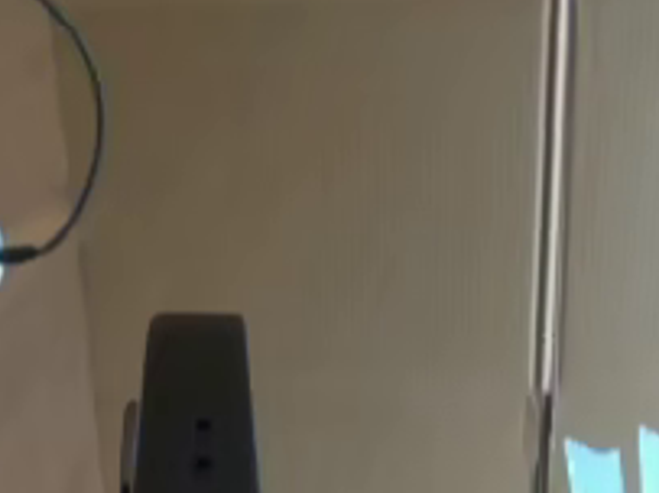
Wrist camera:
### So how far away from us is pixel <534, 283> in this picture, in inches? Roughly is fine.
39 in

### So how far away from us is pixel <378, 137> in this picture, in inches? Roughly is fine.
38 in

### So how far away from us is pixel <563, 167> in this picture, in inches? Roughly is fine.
38 in

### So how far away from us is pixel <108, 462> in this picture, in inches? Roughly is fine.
42 in

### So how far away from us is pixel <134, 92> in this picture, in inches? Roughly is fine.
37 in

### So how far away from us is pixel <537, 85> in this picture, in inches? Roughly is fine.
37 in

